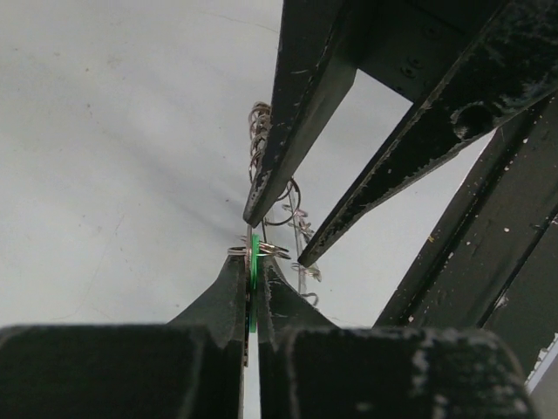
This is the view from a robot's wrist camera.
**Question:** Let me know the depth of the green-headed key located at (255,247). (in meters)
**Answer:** 0.135 meters

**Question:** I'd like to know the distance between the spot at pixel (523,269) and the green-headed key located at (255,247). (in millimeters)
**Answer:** 351 millimeters

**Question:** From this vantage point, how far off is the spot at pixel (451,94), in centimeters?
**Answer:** 9.4 centimeters

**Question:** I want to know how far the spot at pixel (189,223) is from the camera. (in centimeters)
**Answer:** 43.6 centimeters

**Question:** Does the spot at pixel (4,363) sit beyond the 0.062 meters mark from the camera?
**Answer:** No

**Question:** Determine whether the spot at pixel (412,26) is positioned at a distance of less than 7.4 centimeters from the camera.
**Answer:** No

